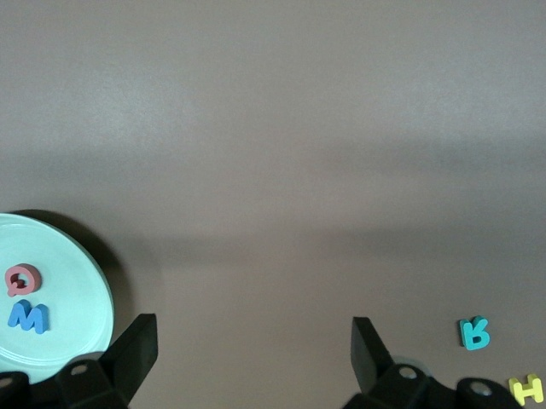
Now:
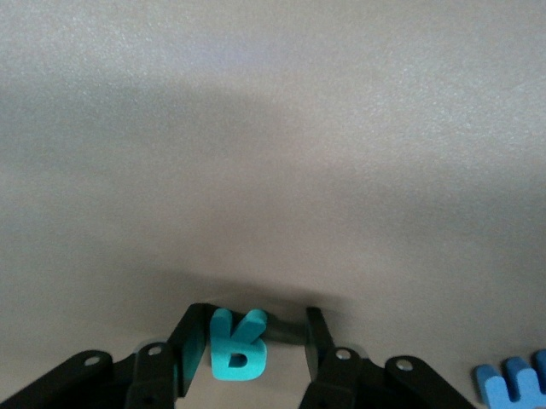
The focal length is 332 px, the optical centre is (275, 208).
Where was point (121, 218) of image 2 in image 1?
[416, 291]
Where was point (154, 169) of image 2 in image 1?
[429, 269]
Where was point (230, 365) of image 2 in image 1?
[473, 341]
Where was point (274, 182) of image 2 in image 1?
[477, 262]
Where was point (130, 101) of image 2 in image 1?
[417, 247]
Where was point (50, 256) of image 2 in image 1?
[387, 314]
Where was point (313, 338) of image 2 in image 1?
on the gripper
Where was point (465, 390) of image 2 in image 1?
out of view
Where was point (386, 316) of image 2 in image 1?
[534, 304]
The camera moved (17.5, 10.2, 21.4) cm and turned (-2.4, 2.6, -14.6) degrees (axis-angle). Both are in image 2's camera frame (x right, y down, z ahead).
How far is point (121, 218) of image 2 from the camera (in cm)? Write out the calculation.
Same point in image 1: (416, 291)
Lens distortion: small
Without the rotation = (416, 291) rotated by (2.4, -2.6, 14.6) degrees = (374, 305)
Disparity in x = 374 - 121 = 253 px
Pixels from centre = 374 - 275 = 99 px
Depth = (focal length * move right - pixels from centre * move ahead) / disparity = (332 * 17.5 - 99 * 21.4) / 253 = (5810 - 2118.6) / 253 = 3691.4 / 253 = 14.6 cm
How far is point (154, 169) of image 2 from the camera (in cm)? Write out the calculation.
Same point in image 1: (429, 269)
Lens distortion: small
Without the rotation = (429, 269) rotated by (2.4, -2.6, 14.6) degrees = (392, 288)
Disparity in x = 392 - 154 = 238 px
Pixels from centre = 392 - 275 = 117 px
Depth = (focal length * move right - pixels from centre * move ahead) / disparity = (332 * 17.5 - 117 * 21.4) / 238 = (5810 - 2503.8) / 238 = 3306.2 / 238 = 13.9 cm
